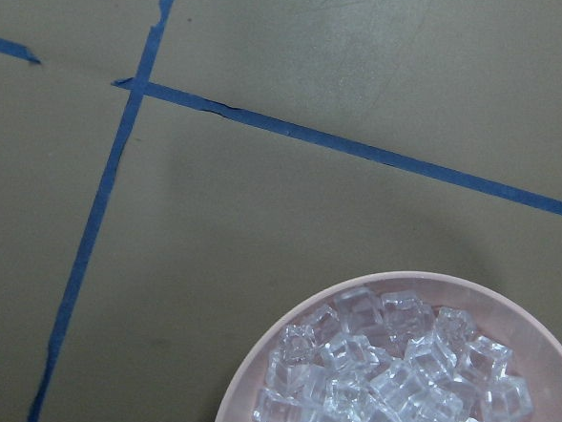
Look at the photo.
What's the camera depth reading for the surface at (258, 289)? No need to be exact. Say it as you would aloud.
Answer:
Three hundred eighteen millimetres.
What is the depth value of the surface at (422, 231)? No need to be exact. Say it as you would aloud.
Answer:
Three hundred twenty-four millimetres.
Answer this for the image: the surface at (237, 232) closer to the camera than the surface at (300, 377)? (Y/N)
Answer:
N.
